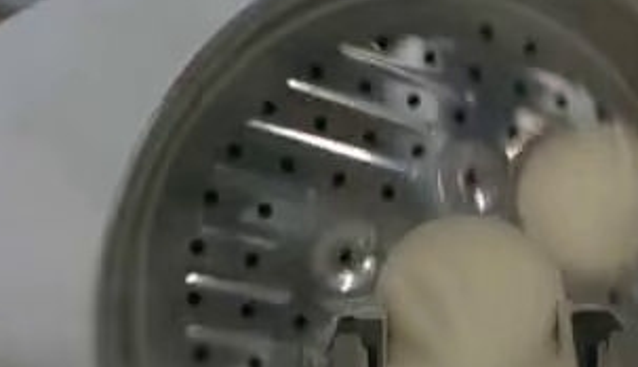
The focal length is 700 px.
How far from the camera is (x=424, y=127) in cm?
34.1

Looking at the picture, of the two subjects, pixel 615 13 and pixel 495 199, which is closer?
pixel 615 13

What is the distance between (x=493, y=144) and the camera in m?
0.345

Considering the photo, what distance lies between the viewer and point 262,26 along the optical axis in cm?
27.6

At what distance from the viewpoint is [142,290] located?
318mm

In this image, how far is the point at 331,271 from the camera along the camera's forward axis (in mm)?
342

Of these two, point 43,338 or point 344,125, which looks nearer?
point 344,125

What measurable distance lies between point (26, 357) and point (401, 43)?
297 mm

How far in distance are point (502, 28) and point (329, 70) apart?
0.299 feet

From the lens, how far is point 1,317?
1.496ft

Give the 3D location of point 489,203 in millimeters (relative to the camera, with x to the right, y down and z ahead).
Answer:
(87, 10, 346)

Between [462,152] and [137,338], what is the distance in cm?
16.9

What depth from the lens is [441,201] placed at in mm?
344

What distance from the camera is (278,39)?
0.327m

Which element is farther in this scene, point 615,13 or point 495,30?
point 495,30

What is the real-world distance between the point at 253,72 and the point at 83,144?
179 mm

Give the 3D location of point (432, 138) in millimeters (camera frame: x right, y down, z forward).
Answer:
(57, -22, 342)

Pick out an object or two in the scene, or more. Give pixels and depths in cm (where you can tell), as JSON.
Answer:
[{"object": "perforated tray", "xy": [291, 218], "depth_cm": 33.7}, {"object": "bun", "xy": [470, 306]}]
